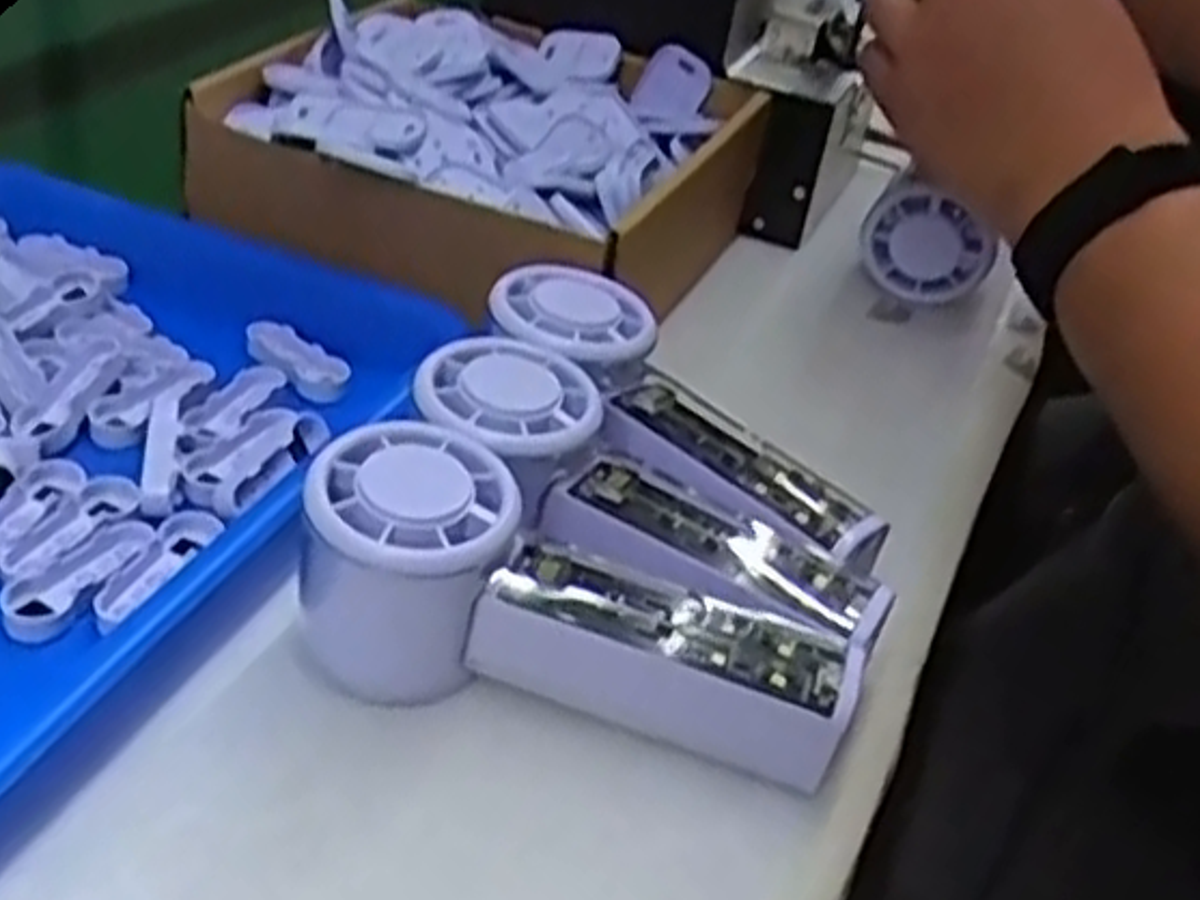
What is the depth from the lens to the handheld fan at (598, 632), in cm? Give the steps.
Opposite edges: (303, 543), (865, 658)
Actual size across the line of sight ~ 15.8 cm
Size in the image = sqrt((865 - 303)**2 + (658 - 543)**2) = 574 px
Focal length ~ 1310 px
Depth = focal length * actual size / size in the image = 1310 * 15.8 / 574 = 36.1 cm
